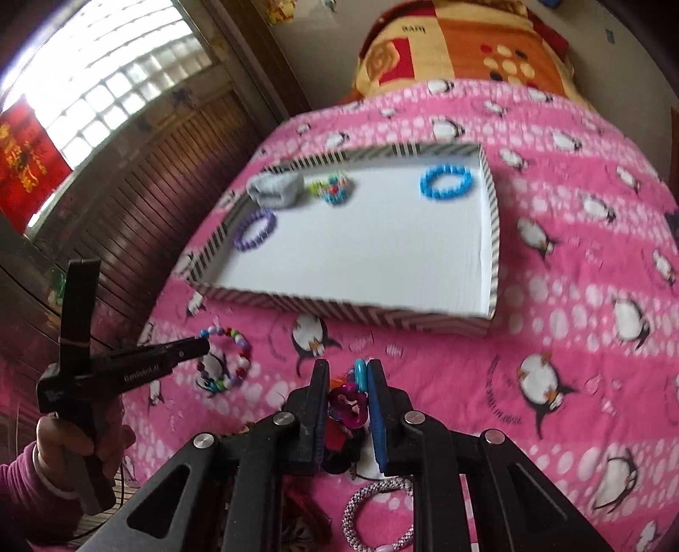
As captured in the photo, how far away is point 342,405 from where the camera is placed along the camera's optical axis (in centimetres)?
11.0

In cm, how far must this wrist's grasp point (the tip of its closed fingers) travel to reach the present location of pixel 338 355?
7.9

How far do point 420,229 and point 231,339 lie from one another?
0.223m

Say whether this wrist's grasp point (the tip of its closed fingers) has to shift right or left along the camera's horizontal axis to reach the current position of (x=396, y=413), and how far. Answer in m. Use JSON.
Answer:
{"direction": "right", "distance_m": 0.017}

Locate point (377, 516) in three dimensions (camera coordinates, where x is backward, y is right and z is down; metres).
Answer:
(-0.132, 0.024, 0.145)

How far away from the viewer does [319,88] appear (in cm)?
65.8

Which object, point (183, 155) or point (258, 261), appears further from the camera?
point (183, 155)

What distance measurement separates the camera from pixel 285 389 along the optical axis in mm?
208

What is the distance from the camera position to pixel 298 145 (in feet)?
1.424

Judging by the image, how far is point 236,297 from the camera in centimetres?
25.9

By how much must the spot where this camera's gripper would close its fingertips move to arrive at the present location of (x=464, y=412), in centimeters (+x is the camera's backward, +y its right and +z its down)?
(-2.2, 8.2, 3.9)

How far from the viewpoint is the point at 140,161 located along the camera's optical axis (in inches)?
14.46

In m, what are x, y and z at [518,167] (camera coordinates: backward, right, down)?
(-0.241, 0.222, -0.169)

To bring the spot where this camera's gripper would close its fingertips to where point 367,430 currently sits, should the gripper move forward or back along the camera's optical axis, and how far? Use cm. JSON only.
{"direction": "forward", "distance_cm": 4.0}

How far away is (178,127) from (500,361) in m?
0.711

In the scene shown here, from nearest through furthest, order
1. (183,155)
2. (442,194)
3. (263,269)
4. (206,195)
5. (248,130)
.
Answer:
(442,194) → (263,269) → (183,155) → (206,195) → (248,130)

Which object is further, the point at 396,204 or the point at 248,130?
the point at 248,130

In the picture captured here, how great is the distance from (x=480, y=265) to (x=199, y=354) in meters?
0.274

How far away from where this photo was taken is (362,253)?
25.2 cm

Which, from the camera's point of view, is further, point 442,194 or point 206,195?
point 206,195

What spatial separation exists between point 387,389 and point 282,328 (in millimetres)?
163

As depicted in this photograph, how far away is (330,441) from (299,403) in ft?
0.292

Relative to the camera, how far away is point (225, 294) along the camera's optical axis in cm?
26.4

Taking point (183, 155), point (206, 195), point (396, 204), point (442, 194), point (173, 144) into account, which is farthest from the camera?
point (206, 195)

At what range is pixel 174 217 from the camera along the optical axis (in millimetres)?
491

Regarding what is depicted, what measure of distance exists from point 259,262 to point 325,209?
0.339 ft

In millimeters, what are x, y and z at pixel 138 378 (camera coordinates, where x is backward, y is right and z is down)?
(-135, -141, 54)
